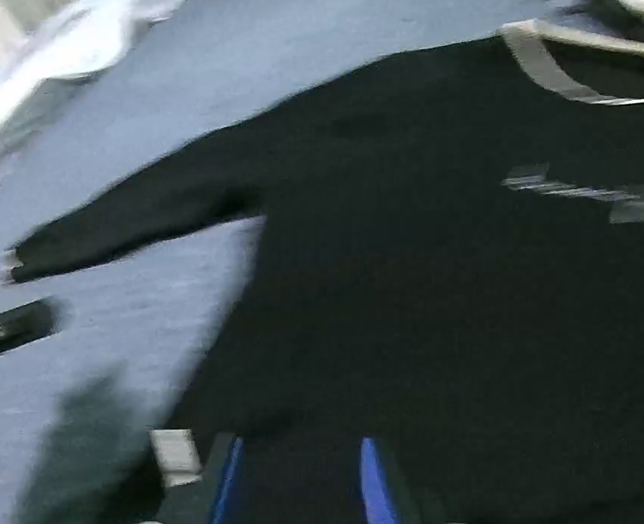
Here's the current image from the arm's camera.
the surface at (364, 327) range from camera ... 25.7 centimeters.
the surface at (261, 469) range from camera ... 22.6 centimeters.
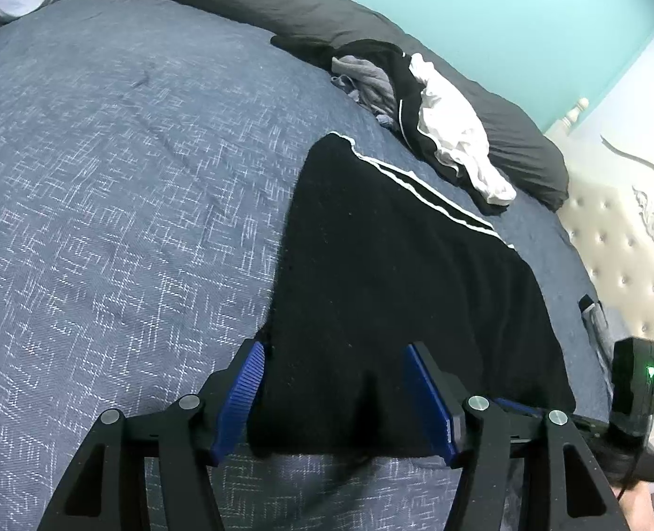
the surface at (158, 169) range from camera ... 18.6 centimeters.
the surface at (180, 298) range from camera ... 15.3 centimeters.
